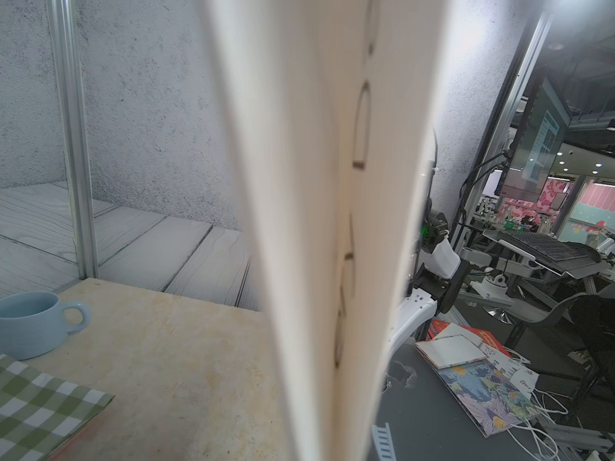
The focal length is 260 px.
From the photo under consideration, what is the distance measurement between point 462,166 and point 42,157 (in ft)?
3.267

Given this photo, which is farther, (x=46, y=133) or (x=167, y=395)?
(x=46, y=133)

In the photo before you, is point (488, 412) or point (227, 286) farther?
point (227, 286)

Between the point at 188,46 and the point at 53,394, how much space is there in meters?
0.678

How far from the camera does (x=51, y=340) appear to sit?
0.516m

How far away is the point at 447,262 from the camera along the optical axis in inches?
20.89

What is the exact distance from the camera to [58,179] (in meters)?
0.679

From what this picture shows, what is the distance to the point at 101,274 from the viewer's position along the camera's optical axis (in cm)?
78.1

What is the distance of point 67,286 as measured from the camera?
28.08 inches

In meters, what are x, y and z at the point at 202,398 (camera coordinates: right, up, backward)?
(-0.196, -0.297, -0.490)

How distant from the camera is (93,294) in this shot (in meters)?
0.698

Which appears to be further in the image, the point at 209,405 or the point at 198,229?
the point at 198,229

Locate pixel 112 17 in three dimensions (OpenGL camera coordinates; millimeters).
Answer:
(-419, 432, -628)

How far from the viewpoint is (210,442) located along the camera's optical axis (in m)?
0.423

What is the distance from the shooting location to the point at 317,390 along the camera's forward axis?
63mm

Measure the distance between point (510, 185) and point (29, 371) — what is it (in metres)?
0.945

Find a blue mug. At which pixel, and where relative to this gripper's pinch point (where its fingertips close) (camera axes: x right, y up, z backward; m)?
(30, 322), offset (-0.489, -0.096, -0.395)

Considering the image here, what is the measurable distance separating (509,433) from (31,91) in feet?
4.097
